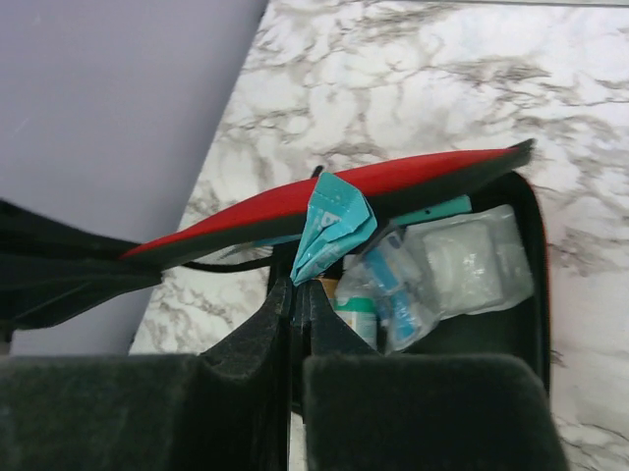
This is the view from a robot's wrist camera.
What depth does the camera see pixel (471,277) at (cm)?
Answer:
35.3cm
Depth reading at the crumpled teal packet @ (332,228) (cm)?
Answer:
12.4cm
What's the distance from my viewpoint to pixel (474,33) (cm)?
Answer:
42.8cm
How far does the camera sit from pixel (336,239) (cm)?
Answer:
12.5cm
